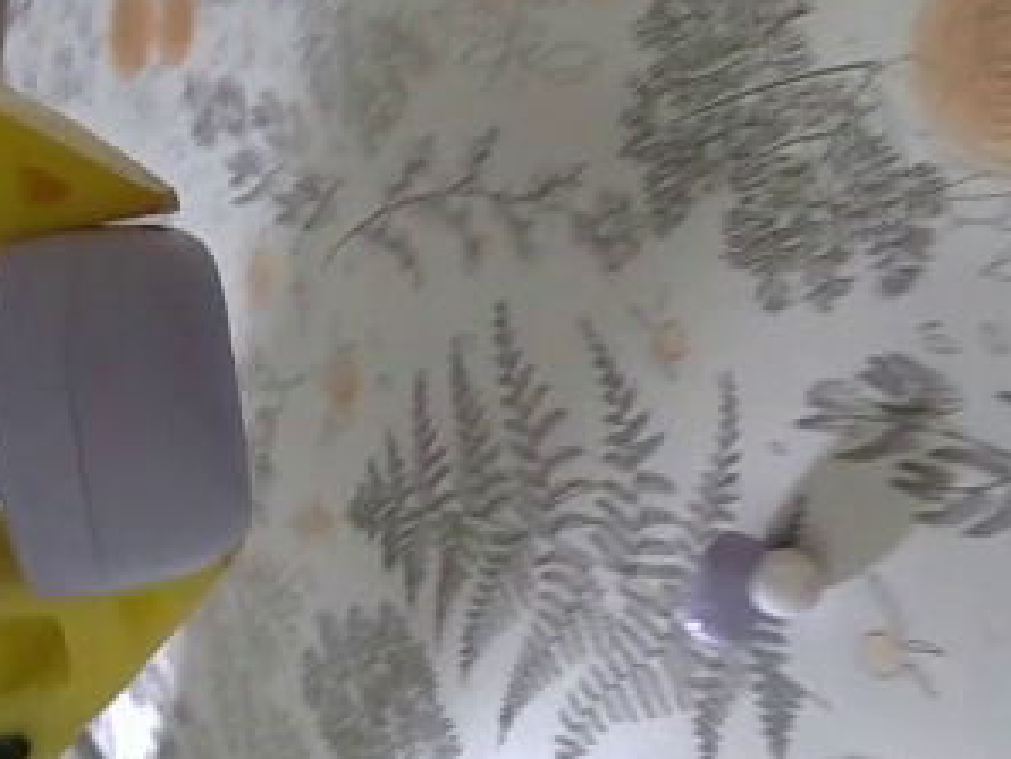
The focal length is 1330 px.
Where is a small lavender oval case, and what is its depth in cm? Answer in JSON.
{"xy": [114, 423], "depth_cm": 14.2}
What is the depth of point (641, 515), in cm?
27.3
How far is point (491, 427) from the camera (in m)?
0.312
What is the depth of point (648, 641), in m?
0.272
